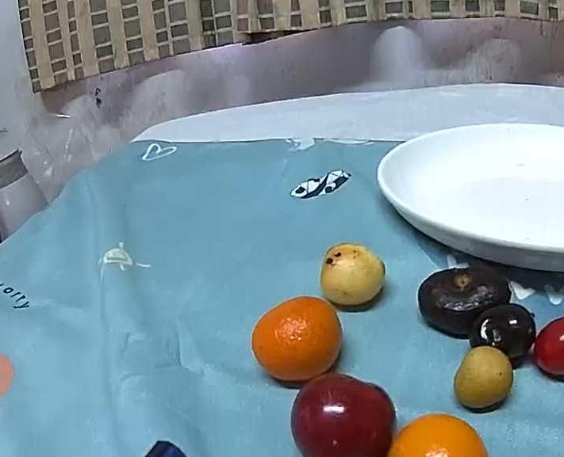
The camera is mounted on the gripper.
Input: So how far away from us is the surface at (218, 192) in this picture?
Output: approximately 46.4 centimeters
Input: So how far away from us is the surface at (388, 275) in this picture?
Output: approximately 29.2 centimeters
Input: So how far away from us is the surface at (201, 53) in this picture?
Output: approximately 119.3 centimeters
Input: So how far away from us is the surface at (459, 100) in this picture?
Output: approximately 62.3 centimeters
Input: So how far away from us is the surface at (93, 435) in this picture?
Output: approximately 21.6 centimeters
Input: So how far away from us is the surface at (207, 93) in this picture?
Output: approximately 124.1 centimeters
